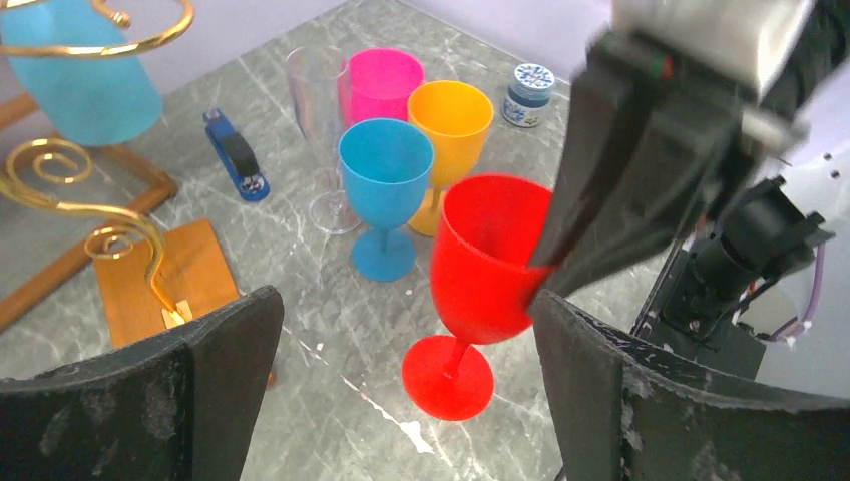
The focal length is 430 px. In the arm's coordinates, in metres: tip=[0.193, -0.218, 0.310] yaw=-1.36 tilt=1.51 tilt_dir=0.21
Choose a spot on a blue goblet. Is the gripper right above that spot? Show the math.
Blue goblet: pixel (385, 147)
Where the gripper would land: (384, 452)
Gap right in the picture ≈ -0.018 m
Gap up in the picture ≈ 0.245 m
Picture right, in the arm's axes = (cos(yaw), sin(yaw)) = (cos(-1.36), sin(-1.36)) = (0.209, -0.978)
Picture up, in the arm's axes = (-sin(yaw), cos(yaw)) = (0.978, 0.209)
Move = gap right × picture right + gap up × picture up = -0.018 × (0.209, -0.978) + 0.245 × (0.978, 0.209) = (0.236, 0.069) m
New position = tip + move = (0.193, -0.218) + (0.236, 0.069) = (0.429, -0.149) m
Distance to move = √(0.236² + 0.069²) = 0.246 m
Lined up (within 0.02 m)? 0.246 ≥ 0.02, so no
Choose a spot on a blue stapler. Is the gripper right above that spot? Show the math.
Blue stapler: pixel (232, 147)
Where the gripper would land: (384, 452)
Gap right in the picture ≈ -0.200 m
Gap up in the picture ≈ 0.312 m
Picture right, in the arm's axes = (cos(yaw), sin(yaw)) = (cos(-1.36), sin(-1.36)) = (0.209, -0.978)
Picture up, in the arm's axes = (-sin(yaw), cos(yaw)) = (0.978, 0.209)
Move = gap right × picture right + gap up × picture up = -0.200 × (0.209, -0.978) + 0.312 × (0.978, 0.209) = (0.263, 0.261) m
New position = tip + move = (0.193, -0.218) + (0.263, 0.261) = (0.456, 0.043) m
Distance to move = √(0.263² + 0.261²) = 0.371 m
Lined up (within 0.02 m)? 0.371 ≥ 0.02, so no
